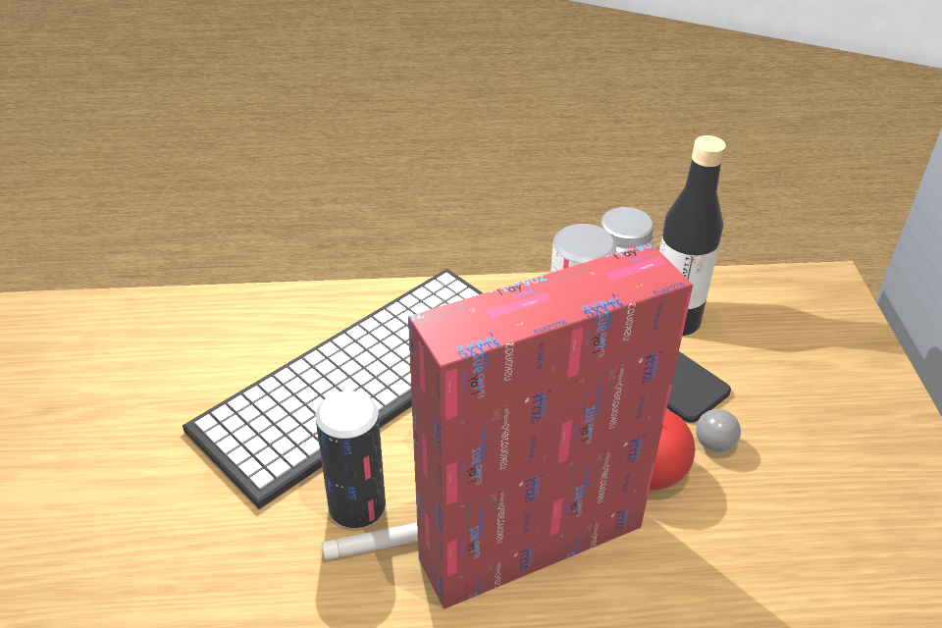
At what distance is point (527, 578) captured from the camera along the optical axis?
854mm

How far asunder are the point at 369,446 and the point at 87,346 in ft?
1.373

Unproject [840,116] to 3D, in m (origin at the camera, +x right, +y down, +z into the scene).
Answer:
(1.080, -0.578, 2.844)

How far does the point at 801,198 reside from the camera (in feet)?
8.311

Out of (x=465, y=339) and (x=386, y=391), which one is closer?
(x=465, y=339)

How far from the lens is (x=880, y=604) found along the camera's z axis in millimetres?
838

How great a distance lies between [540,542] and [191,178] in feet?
6.549

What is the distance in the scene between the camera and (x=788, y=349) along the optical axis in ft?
3.514

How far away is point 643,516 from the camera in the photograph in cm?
88.2

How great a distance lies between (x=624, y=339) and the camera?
702 mm

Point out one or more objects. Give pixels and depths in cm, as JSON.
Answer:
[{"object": "can", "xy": [351, 458], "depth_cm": 82.0}, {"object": "keyboard", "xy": [287, 399], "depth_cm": 98.9}]

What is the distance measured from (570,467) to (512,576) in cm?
13.3

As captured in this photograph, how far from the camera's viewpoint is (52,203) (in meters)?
2.483

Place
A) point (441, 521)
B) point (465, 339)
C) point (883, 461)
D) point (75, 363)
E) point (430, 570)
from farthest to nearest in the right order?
point (75, 363)
point (883, 461)
point (430, 570)
point (441, 521)
point (465, 339)

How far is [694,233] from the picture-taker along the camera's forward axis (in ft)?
3.254

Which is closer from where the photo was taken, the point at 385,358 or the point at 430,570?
the point at 430,570

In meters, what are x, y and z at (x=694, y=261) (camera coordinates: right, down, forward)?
(0.233, -0.055, 1.014)

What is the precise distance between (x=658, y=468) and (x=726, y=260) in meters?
1.548
